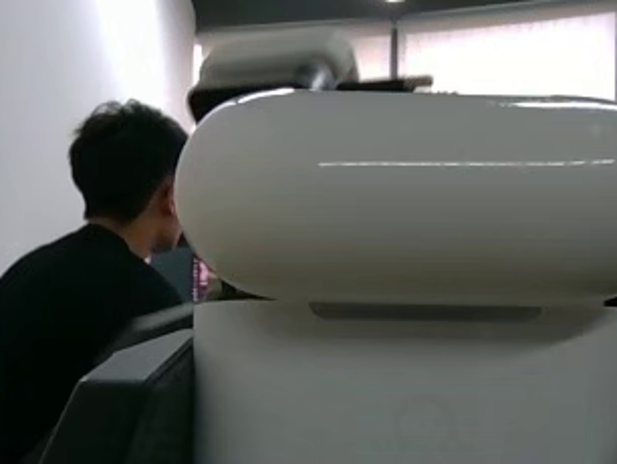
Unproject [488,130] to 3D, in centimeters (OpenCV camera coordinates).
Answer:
(1.8, -1.0, 7.8)

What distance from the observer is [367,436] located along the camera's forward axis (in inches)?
3.28

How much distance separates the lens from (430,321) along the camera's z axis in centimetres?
8.5

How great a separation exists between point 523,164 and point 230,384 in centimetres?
3.8

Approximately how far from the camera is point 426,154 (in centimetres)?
7.7

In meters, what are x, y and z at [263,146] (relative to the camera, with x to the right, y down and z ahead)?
(-0.004, -0.008, 0.079)

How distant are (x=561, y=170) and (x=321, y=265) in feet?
0.08

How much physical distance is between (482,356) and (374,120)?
2.7 cm

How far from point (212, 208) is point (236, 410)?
0.02 meters

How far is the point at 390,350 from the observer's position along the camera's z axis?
0.09 m

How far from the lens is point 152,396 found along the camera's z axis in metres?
0.08

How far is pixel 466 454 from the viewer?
82 millimetres

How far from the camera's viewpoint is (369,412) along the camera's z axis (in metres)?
0.08

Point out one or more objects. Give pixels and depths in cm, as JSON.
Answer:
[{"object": "case", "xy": [422, 339], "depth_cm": 8.5}]

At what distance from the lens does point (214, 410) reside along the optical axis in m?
0.09
